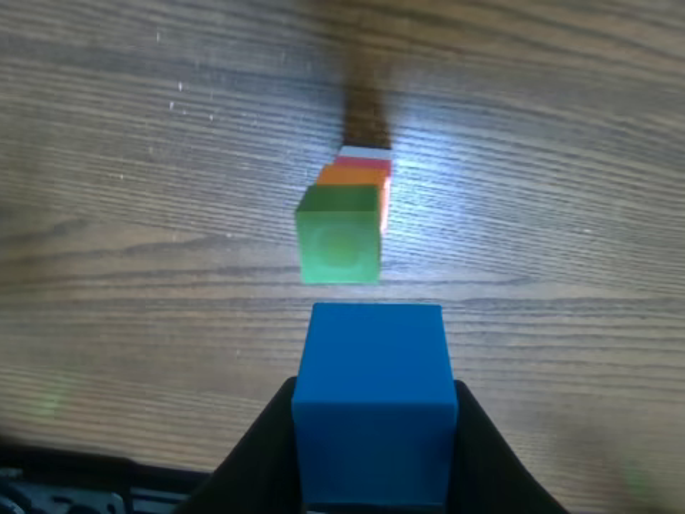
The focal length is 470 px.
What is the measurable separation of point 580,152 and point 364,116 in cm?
11.0

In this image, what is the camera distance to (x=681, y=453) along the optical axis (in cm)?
30.1

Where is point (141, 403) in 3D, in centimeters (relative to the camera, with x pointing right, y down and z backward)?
(-14.0, 10.3, -33.5)

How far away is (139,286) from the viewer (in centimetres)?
29.2

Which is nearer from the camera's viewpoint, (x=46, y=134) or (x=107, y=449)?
(x=46, y=134)

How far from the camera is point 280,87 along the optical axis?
0.232 metres

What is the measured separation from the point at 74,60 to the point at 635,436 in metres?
0.401

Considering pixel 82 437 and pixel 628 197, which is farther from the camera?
pixel 82 437

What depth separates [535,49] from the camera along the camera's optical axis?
0.210 m

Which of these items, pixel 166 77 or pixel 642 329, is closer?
pixel 166 77

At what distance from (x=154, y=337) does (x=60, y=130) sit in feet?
0.436

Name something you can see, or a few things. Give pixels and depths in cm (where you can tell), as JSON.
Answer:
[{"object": "green cube", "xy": [338, 237], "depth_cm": 15.1}, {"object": "blue cube", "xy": [374, 393]}, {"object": "wooden table", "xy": [661, 214], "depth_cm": 23.5}, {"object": "orange cube", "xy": [353, 174], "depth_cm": 17.9}]

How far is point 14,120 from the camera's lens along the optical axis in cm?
25.6

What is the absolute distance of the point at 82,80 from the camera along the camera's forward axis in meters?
0.242

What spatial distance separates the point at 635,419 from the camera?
0.293 m

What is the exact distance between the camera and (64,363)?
1.072 feet

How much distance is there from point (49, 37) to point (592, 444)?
0.400 meters

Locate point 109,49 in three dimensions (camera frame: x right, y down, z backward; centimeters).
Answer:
(-11.3, -10.1, -23.5)
